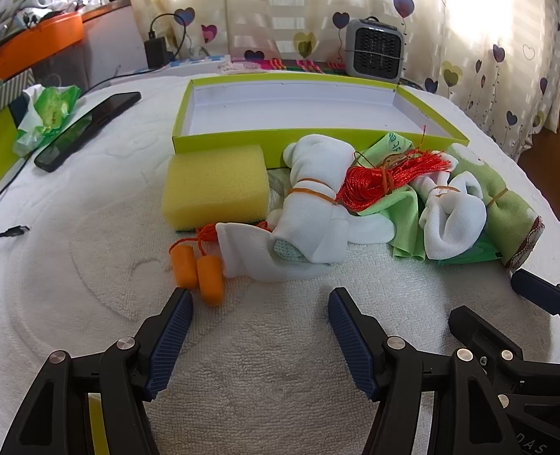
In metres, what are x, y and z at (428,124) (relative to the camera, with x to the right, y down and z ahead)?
(0.184, -0.124, 0.254)

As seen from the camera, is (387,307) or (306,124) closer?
(387,307)

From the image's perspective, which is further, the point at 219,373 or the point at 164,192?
the point at 164,192

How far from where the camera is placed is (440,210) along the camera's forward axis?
122mm

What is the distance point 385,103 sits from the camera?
0.305 metres

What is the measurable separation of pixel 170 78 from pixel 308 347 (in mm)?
455

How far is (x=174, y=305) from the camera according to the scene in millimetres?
95

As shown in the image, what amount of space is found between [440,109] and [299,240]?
431mm

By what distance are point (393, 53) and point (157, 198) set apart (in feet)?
1.598

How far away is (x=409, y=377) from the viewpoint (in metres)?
0.059

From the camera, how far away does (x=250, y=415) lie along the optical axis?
85 mm

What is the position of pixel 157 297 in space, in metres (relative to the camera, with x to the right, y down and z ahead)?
(-0.063, 0.037, 0.117)

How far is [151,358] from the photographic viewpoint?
0.065m

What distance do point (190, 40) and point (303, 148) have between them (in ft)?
1.614

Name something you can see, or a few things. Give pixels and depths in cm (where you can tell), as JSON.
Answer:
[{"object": "crumpled green wrapper", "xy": [48, 112]}, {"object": "black phone", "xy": [87, 128], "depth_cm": 21.8}, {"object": "cable", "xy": [13, 231]}, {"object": "rolled green towel", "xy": [503, 202]}, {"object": "lime-green tray", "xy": [219, 140], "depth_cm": 15.7}, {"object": "grey heater", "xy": [375, 50], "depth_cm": 37.5}]

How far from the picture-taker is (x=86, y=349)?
91 millimetres

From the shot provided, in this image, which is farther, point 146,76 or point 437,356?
point 146,76

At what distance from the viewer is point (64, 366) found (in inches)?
1.94
